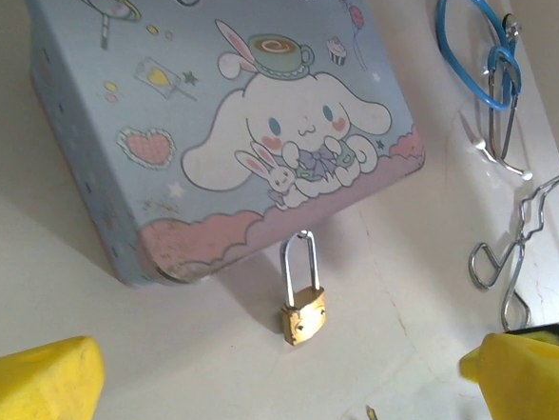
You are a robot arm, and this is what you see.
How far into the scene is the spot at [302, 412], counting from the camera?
About 9 in.
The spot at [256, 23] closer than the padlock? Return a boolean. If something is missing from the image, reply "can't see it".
True
